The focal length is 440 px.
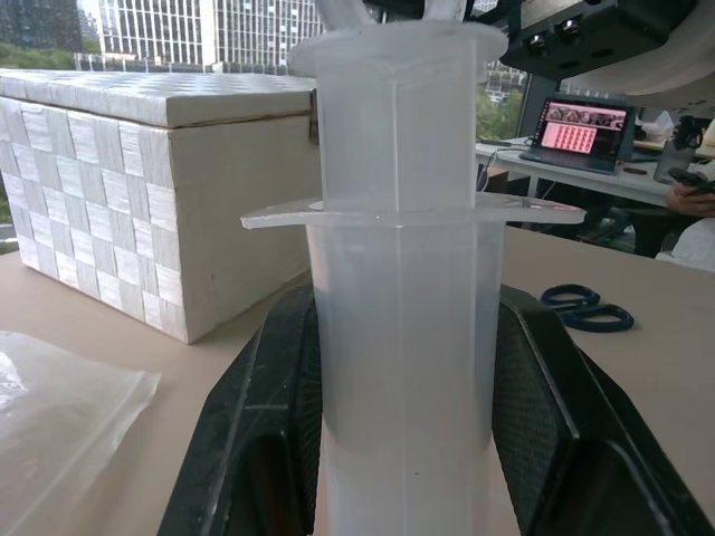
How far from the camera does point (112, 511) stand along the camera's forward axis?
0.20 metres

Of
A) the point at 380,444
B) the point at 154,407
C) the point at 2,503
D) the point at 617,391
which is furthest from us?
the point at 154,407

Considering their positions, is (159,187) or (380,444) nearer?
(380,444)

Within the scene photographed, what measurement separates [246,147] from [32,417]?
0.704 feet

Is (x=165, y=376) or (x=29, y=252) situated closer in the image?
(x=165, y=376)

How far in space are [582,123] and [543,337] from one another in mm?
1288

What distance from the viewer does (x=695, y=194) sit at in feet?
2.96

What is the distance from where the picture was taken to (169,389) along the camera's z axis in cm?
28.6

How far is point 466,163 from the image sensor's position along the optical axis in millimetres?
74

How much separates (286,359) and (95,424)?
0.753 ft

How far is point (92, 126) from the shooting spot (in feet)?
0.99

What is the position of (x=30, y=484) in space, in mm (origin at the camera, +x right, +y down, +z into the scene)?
(-146, 96, 193)

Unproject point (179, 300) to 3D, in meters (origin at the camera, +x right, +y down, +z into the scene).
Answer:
(-0.129, 0.023, 0.317)

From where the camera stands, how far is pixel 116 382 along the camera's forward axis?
27.0cm

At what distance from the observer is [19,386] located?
225 millimetres

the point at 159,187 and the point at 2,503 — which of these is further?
the point at 159,187

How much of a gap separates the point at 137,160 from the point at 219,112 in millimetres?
63

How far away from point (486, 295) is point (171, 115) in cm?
25.6

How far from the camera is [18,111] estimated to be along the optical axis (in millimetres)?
338

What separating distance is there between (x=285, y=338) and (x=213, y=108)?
26.5 cm

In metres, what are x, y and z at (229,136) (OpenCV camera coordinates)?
(-0.091, -0.094, 0.311)

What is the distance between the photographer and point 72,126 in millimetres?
314

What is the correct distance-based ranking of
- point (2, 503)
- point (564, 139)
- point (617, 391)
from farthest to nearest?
point (564, 139)
point (2, 503)
point (617, 391)
